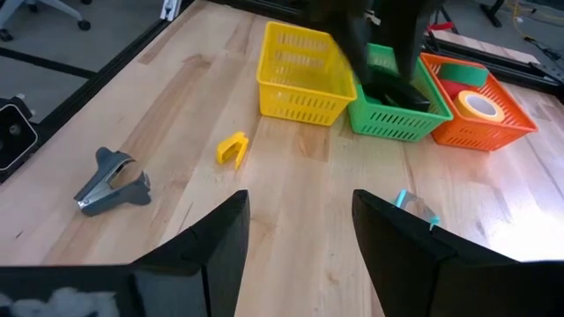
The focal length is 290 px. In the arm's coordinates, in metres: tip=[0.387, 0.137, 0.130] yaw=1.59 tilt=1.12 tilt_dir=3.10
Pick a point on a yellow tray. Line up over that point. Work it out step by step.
Yellow tray: pixel (305, 75)
Where the gripper would land: (269, 311)
Gap right in the picture ≈ 0.042 m
Gap up in the picture ≈ 0.318 m
Picture right, in the arm's axes = (cos(yaw), sin(yaw)) = (cos(1.59), sin(1.59)) = (-0.019, 1.000)
Picture up, in the arm's axes = (-sin(yaw), cos(yaw)) = (-1.000, -0.019)
Move = gap right * picture right + gap up * picture up = 0.042 * (-0.019, 1.000) + 0.318 * (-1.000, -0.019) = (-0.319, 0.036) m
Target = tip + move = (0.387, 0.137) + (-0.319, 0.036) = (0.068, 0.173) m
Length of the move = sqrt((-0.319)^2 + 0.036^2) = 0.321 m
Already lined up (within 0.02 m)? 0.321 >= 0.02, so no
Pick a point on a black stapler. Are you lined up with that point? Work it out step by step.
Black stapler: pixel (397, 92)
Where the gripper would land: (269, 311)
Gap right in the picture ≈ 0.153 m
Gap up in the picture ≈ 0.250 m
Picture right, in the arm's axes = (cos(yaw), sin(yaw)) = (cos(1.59), sin(1.59)) = (-0.019, 1.000)
Picture up, in the arm's axes = (-sin(yaw), cos(yaw)) = (-1.000, -0.019)
Move = gap right * picture right + gap up * picture up = 0.153 * (-0.019, 1.000) + 0.250 * (-1.000, -0.019) = (-0.253, 0.148) m
Target = tip + move = (0.387, 0.137) + (-0.253, 0.148) = (0.134, 0.285) m
Length of the move = sqrt((-0.253)^2 + 0.148^2) = 0.293 m
Lined up (within 0.02 m)? 0.293 >= 0.02, so no
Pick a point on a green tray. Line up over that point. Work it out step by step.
Green tray: pixel (389, 124)
Where the gripper would land: (269, 311)
Gap right in the picture ≈ 0.132 m
Gap up in the picture ≈ 0.198 m
Picture right, in the arm's axes = (cos(yaw), sin(yaw)) = (cos(1.59), sin(1.59)) = (-0.019, 1.000)
Picture up, in the arm's axes = (-sin(yaw), cos(yaw)) = (-1.000, -0.019)
Move = gap right * picture right + gap up * picture up = 0.132 * (-0.019, 1.000) + 0.198 * (-1.000, -0.019) = (-0.201, 0.128) m
Target = tip + move = (0.387, 0.137) + (-0.201, 0.128) = (0.186, 0.265) m
Length of the move = sqrt((-0.201)^2 + 0.128^2) = 0.238 m
Already lined up (within 0.02 m)? 0.238 >= 0.02, so no
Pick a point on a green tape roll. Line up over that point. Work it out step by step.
Green tape roll: pixel (463, 74)
Where the gripper would land: (269, 311)
Gap right in the picture ≈ 0.252 m
Gap up in the picture ≈ 0.290 m
Picture right, in the arm's axes = (cos(yaw), sin(yaw)) = (cos(1.59), sin(1.59)) = (-0.019, 1.000)
Picture up, in the arm's axes = (-sin(yaw), cos(yaw)) = (-1.000, -0.019)
Move = gap right * picture right + gap up * picture up = 0.252 * (-0.019, 1.000) + 0.290 * (-1.000, -0.019) = (-0.295, 0.246) m
Target = tip + move = (0.387, 0.137) + (-0.295, 0.246) = (0.092, 0.383) m
Length of the move = sqrt((-0.295)^2 + 0.246^2) = 0.384 m
Already lined up (within 0.02 m)? 0.384 >= 0.02, so no
